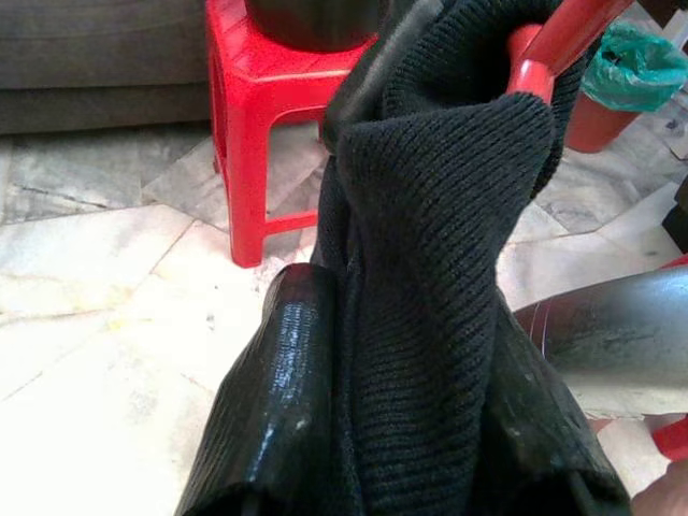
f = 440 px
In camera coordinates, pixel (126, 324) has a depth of 31.3 in.
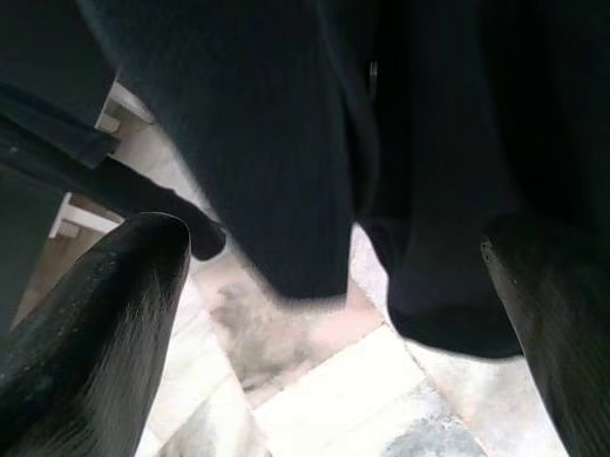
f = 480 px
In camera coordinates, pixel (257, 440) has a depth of 32.8 in.
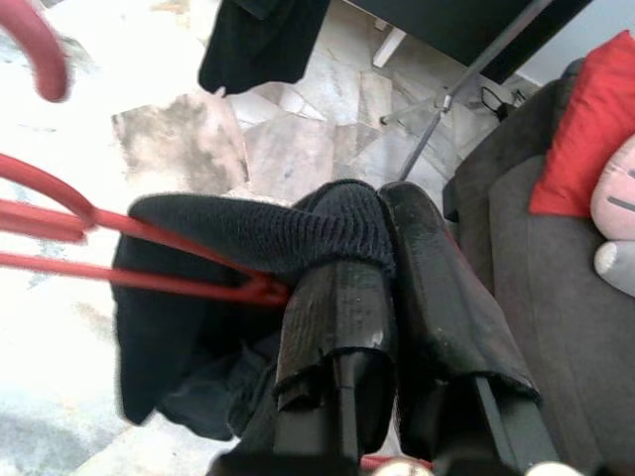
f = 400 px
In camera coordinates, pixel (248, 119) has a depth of 40.9 in.
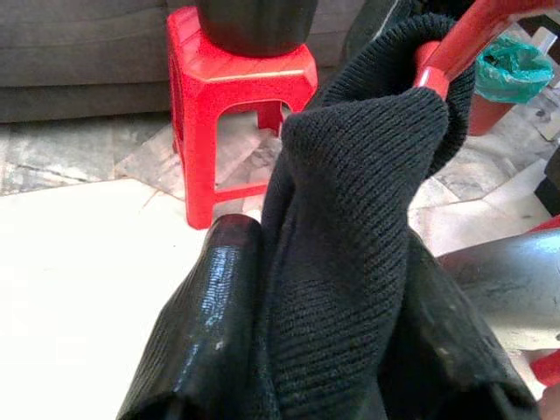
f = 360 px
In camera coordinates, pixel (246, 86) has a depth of 26.0 in.
